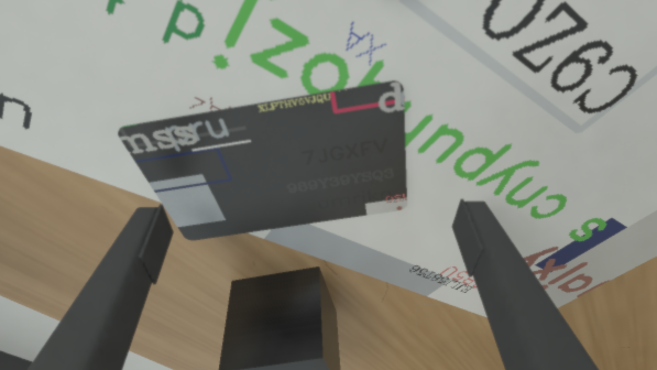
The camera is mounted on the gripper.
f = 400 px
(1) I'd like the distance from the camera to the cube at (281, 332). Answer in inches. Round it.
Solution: 6 inches
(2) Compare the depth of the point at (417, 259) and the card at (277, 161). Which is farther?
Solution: The point at (417, 259)
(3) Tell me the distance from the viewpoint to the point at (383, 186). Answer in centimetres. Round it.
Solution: 14 centimetres
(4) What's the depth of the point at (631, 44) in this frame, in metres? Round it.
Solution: 0.11 metres
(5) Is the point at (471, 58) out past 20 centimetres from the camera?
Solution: No
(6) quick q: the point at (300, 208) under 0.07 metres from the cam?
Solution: No
